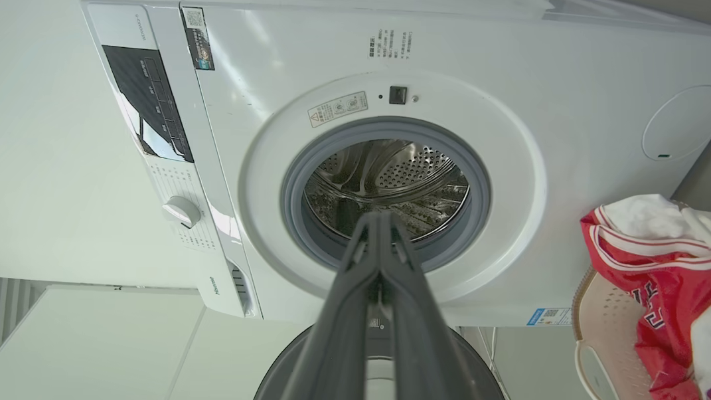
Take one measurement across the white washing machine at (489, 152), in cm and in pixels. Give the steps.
Actual size ≈ 81.1 cm
Edge pixels: (136, 144), (696, 158)
Apparent size = √((696 − 136)² + (158 − 144)²) = 560 px
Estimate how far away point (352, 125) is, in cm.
45.2
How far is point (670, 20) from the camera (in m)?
0.390
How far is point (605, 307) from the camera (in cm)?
55.4
